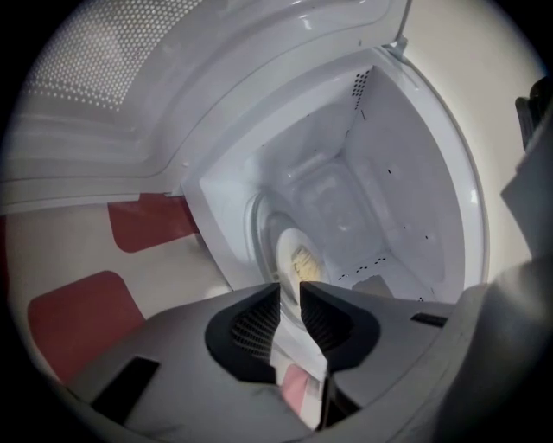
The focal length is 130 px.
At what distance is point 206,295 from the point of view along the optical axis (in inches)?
4.05

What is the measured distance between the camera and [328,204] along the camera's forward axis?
0.319 m

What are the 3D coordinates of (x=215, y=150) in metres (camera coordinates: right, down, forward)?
(-0.053, -0.053, 0.089)

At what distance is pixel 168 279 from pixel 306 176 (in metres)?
0.323

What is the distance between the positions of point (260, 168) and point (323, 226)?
0.222m

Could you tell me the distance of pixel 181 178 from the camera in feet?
0.311

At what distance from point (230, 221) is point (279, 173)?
0.175m

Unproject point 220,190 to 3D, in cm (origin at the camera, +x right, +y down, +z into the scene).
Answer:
(-6.3, -2.7, 12.1)

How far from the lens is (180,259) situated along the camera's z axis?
0.098m

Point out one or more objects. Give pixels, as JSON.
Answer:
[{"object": "plate", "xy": [298, 259]}]

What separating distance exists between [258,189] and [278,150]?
2.62 inches

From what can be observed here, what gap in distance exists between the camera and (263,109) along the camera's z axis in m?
0.075

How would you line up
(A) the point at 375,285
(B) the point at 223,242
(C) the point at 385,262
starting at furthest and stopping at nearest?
(C) the point at 385,262, (A) the point at 375,285, (B) the point at 223,242

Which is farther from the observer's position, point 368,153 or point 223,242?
point 368,153

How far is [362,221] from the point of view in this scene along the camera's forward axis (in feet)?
0.978

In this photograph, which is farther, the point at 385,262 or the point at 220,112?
the point at 385,262

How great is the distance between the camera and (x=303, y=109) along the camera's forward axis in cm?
8.5

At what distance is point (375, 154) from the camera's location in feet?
0.517
